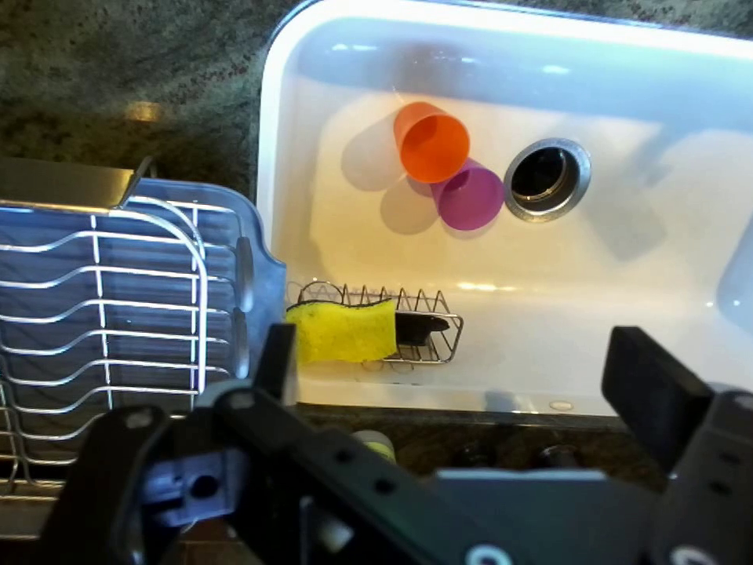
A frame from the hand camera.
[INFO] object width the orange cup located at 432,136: 77 mm
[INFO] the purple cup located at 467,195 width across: 75 mm
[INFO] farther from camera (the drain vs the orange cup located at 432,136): the drain
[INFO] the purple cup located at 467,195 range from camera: 644 mm
